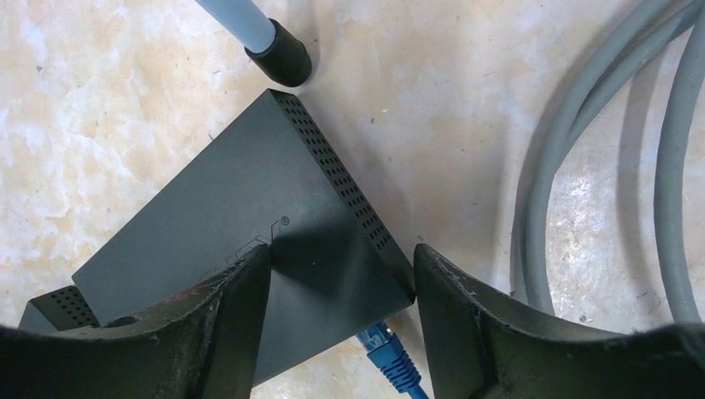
* **camera depth of the spot at pixel 161,52:** 18.2 cm.
* **measured depth of the spot at pixel 196,303:** 8.4 cm.
* **the spot at pixel 1,155 depth:** 23.5 cm.
* **measured depth of the spot at pixel 111,307:** 18.7 cm.
